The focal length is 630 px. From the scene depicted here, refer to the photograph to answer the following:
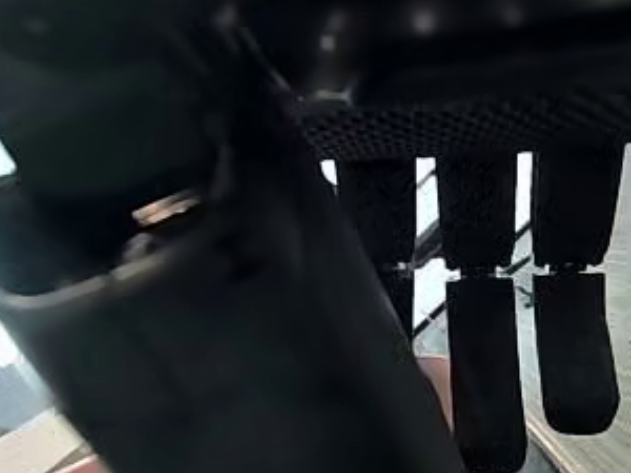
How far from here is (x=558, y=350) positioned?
130 mm

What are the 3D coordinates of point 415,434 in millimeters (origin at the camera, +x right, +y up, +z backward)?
(10, -20, -62)

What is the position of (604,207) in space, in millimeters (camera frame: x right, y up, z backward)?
(59, 7, -125)

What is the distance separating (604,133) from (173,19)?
0.181 feet

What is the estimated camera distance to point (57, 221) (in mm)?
59

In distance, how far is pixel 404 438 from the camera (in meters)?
0.061

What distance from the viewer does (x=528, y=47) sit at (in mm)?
54

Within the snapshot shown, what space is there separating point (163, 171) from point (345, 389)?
2.4 cm

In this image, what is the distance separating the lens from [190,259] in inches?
2.14

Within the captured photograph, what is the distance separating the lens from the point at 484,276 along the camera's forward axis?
5.44 inches

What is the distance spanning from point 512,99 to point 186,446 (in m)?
0.049

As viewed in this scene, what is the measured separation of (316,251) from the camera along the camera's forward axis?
57 millimetres

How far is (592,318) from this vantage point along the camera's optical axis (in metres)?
0.129

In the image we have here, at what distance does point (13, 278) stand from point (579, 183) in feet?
0.330

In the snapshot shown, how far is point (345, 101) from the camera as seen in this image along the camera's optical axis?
63 millimetres

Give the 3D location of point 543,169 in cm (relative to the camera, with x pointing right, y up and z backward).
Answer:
(4.5, 1.4, -12.2)
